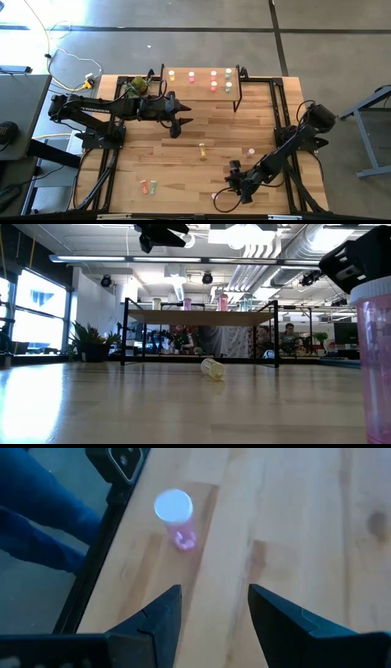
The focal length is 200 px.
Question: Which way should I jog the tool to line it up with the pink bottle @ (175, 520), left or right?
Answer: I'd say left.

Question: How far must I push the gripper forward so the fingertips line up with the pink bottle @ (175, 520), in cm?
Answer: 4.0cm from the fingertips.

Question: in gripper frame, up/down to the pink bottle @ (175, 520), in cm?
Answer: Looks like 3.2cm up.

